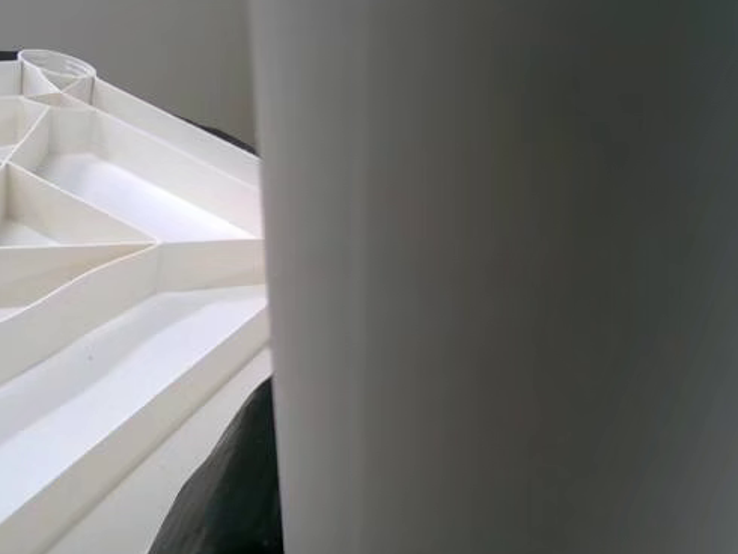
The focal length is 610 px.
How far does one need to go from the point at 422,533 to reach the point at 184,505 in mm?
26

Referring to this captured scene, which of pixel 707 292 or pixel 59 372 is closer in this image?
pixel 707 292

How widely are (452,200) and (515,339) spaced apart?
1.2cm

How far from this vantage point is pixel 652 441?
4.8 cm

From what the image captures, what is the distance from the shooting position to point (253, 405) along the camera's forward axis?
0.074 meters

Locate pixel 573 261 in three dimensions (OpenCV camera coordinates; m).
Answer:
(0.015, -0.001, 0.044)

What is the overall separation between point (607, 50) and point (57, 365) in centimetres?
22.9

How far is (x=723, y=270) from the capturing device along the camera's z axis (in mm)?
43

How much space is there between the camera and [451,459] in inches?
2.00

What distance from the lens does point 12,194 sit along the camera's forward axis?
0.304 metres

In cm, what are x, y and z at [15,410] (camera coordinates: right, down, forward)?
(-11.4, 4.3, 20.1)

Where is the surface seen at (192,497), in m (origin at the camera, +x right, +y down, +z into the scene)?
(-0.018, 0.023, 0.063)

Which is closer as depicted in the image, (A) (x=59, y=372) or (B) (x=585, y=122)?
(B) (x=585, y=122)

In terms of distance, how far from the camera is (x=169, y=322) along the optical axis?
0.880ft

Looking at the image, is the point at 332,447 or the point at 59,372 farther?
the point at 59,372

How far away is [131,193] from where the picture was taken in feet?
1.206

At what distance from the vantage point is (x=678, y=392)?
0.046 metres

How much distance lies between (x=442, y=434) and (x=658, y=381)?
1.8cm

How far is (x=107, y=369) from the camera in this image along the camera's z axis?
0.756ft
